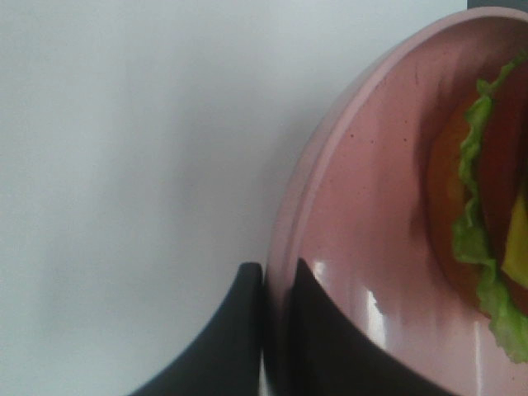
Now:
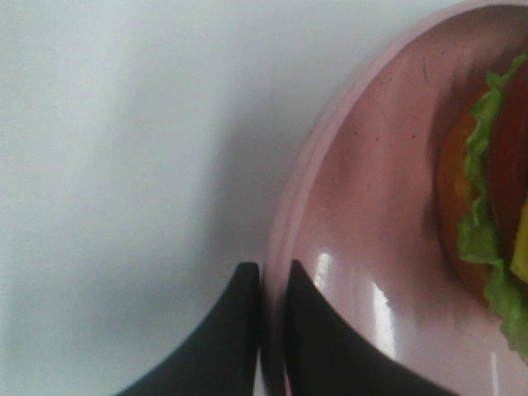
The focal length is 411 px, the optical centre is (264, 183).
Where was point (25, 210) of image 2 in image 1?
out of view
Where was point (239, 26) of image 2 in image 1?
[98, 43]
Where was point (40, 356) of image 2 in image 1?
out of view
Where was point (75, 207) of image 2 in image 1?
out of view
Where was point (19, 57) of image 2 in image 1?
out of view
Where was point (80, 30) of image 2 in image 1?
out of view
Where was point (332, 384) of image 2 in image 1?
on the gripper
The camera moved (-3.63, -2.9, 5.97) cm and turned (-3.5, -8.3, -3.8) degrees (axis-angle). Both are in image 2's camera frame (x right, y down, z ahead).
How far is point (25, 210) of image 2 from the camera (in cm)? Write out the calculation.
Same point in image 1: out of view, so can't triangulate
Depth by eye ≈ 12.4 cm
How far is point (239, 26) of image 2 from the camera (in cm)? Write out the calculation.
Same point in image 1: (98, 43)
Lens distortion: small
With the camera's turn undone = (98, 43) rotated by (3.5, 8.3, 3.8) degrees = (171, 13)
Parallax in x = 171 − 239 = -68 px
Pixels from centre = 171 − 264 = -93 px
Depth = (focal length × move right − pixels from centre × move ahead) / parallax = (411 × (-3.63) − (-93) × 5.97) / (-68) = (-1491.93 − (-555.21)) / (-68) = -936.72 / (-68) = 13.8 cm
